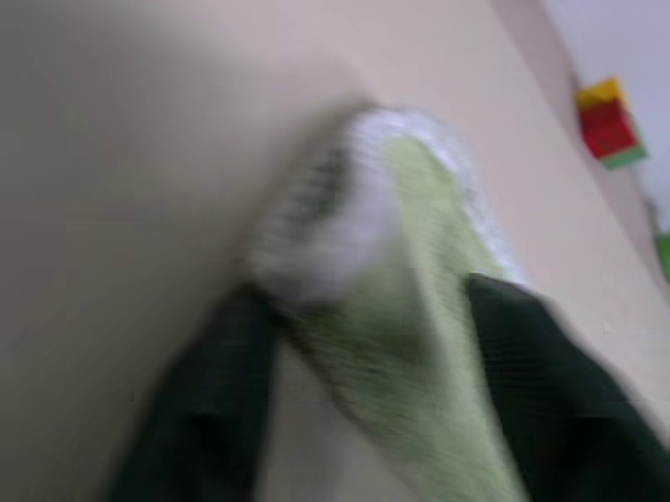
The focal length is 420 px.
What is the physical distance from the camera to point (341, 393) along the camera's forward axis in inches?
3.74

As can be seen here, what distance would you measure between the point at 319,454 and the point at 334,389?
0.02 metres

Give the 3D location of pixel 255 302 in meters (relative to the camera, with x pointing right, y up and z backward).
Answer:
(-0.016, -0.010, -0.080)

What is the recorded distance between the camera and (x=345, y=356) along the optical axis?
93mm

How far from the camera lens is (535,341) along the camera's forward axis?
72 millimetres

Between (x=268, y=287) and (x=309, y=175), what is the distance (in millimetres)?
32

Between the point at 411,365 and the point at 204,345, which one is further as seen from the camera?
the point at 411,365

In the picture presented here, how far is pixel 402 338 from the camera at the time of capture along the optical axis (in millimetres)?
97

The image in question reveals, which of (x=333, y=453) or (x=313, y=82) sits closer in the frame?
(x=333, y=453)

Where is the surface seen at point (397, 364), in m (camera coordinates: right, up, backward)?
(0.014, -0.026, -0.097)

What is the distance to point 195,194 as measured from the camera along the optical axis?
0.08 meters

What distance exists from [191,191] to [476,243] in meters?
0.10

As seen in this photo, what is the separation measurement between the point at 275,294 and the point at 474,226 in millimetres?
96

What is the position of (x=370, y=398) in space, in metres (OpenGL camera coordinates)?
(0.008, -0.035, -0.097)

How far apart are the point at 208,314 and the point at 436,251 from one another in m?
0.07

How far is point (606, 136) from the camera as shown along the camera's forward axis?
397 millimetres

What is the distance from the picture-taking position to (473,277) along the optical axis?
0.10 meters

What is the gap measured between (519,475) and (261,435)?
4.7 centimetres

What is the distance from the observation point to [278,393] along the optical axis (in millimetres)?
82

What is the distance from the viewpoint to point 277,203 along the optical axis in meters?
0.09

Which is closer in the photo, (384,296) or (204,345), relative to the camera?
(204,345)
